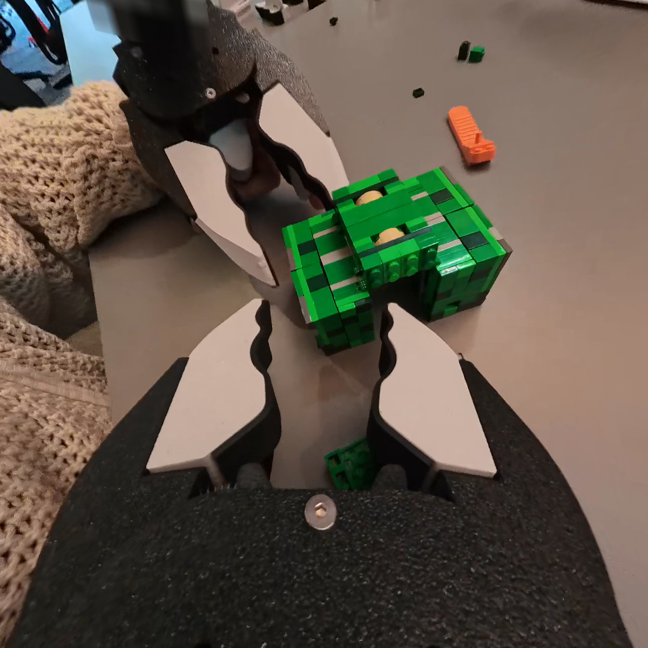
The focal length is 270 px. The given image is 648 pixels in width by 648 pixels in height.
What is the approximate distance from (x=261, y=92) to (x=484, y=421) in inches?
7.85

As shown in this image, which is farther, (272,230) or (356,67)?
(356,67)

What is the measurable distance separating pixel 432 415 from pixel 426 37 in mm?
412

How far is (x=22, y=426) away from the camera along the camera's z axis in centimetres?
15.6

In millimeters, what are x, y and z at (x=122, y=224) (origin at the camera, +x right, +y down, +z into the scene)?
(-208, -103, 281)

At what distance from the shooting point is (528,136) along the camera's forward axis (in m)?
0.21

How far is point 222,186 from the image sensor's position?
5.96 inches

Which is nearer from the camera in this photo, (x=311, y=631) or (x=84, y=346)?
(x=311, y=631)

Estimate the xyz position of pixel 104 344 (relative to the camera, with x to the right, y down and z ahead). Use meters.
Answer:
(-0.175, 0.016, 0.217)

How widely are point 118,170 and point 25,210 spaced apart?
9.0cm

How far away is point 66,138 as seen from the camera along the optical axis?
0.21m

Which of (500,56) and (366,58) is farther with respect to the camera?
(366,58)

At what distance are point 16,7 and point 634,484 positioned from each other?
11.404 ft

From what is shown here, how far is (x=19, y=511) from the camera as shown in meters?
0.13

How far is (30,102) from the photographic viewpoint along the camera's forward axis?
2.579 feet

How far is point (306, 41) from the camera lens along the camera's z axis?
1.173 ft

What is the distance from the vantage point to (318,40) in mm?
352
